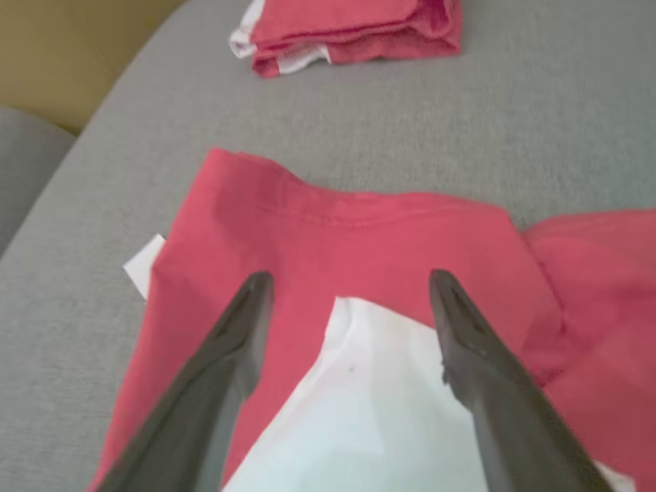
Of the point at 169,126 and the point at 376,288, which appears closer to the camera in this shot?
the point at 376,288

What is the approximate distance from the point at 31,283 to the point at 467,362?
25.5 cm

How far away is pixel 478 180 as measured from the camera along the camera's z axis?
202mm

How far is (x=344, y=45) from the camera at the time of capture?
0.887 feet

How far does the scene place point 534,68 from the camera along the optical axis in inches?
9.76

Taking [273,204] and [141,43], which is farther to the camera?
[141,43]

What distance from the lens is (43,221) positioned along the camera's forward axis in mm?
267

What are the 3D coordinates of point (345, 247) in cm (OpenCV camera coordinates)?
(0.8, 0.1, 18.1)

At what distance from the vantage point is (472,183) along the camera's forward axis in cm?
20.2

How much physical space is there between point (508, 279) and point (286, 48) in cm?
21.9

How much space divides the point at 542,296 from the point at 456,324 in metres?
0.078

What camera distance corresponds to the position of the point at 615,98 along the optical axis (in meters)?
0.228

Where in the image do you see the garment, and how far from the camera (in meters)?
[356,226], 0.188 meters

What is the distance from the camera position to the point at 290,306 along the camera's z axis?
0.563 feet

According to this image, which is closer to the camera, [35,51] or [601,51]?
[601,51]

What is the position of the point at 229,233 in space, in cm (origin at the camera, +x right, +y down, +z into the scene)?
(-4.4, -0.5, 17.8)

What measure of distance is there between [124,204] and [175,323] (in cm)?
11.6

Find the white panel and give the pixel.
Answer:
[364, 427]

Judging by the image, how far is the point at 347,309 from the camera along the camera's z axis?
6.37 inches
